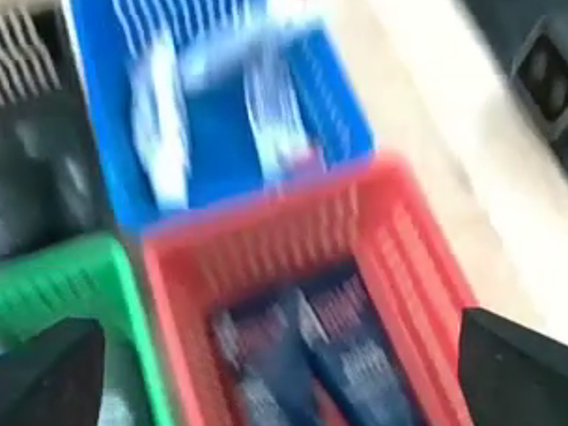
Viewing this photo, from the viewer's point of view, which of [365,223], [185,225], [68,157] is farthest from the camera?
[68,157]

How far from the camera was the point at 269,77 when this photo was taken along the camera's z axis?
0.302m

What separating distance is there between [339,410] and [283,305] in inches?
1.95

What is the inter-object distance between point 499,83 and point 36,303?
257mm

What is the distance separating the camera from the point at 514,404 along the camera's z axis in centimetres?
9.1

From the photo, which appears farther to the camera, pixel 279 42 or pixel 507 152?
pixel 507 152

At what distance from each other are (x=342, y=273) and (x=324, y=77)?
3.55 inches

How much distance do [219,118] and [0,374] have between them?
26.0 centimetres

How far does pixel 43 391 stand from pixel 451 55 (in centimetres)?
31.2

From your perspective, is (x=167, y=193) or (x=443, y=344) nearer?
(x=443, y=344)

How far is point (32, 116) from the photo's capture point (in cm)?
32.8

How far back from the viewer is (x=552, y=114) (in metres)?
0.304

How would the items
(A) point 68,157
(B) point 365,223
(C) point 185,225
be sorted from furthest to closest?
(A) point 68,157
(B) point 365,223
(C) point 185,225

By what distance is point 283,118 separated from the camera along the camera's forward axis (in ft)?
0.982

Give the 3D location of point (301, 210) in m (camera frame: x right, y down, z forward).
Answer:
(0.006, -0.001, 0.249)

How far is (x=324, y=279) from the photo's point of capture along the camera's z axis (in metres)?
0.273

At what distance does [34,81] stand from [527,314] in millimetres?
282

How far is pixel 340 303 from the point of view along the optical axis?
0.873ft

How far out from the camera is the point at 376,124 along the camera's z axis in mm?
323

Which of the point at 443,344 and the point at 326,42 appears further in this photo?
the point at 326,42

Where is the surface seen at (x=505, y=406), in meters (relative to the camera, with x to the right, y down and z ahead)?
(0.033, 0.029, 0.093)

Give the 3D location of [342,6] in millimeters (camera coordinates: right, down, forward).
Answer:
(33, -119, 356)

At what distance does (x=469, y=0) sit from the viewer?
1.167ft
